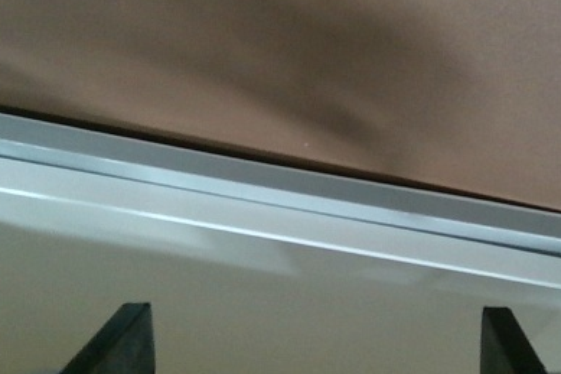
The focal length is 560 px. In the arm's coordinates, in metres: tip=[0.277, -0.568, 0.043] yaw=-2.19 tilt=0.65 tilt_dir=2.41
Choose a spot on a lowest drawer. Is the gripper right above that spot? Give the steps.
Lowest drawer: pixel (317, 277)
Where the gripper would land: (327, 258)
Error right in the image ≈ -0.004 m
Error up in the image ≈ -0.014 m
Image right, in the arm's axes = (cos(yaw), sin(yaw)) = (cos(-2.19), sin(-2.19)) = (-0.580, -0.814)
Image up, in the arm's axes = (-sin(yaw), cos(yaw)) = (0.814, -0.580)
Move = error right × image right + error up × image up = -0.004 × (-0.580, -0.814) + (-0.014) × (0.814, -0.580) = (-0.009, 0.011) m
Goal = tip + move = (0.277, -0.568) + (-0.009, 0.011) = (0.268, -0.557) m
Distance to move = √((-0.009)² + 0.011²) = 0.014 m
Lined up (within 0.02 m)? 0.014 < 0.02, so yes
